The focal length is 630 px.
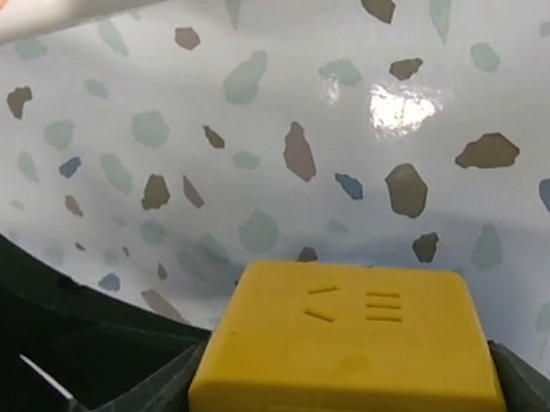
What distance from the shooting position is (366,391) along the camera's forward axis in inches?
4.30

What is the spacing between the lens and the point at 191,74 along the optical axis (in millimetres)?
236

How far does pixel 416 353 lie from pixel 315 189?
0.114 meters

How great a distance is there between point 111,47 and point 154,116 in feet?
0.094

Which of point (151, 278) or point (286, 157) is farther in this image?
point (151, 278)

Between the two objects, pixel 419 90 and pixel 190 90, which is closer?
pixel 419 90

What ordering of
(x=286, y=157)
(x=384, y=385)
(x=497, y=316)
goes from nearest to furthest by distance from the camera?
(x=384, y=385) < (x=497, y=316) < (x=286, y=157)

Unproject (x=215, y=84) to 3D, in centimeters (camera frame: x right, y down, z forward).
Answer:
(-2.0, -4.2, 23.2)

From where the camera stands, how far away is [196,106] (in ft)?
0.789

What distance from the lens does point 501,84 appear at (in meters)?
0.179

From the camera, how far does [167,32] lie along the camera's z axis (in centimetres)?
23.4

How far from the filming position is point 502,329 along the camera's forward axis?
0.209 metres

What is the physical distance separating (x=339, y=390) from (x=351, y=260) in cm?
12.4

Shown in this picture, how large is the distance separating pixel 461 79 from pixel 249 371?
11.4 cm

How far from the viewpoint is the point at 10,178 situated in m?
0.316

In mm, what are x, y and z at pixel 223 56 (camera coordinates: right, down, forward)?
(-17, -50, 225)

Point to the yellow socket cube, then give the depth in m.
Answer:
(340, 369), 0.115 m

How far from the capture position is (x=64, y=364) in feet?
0.704
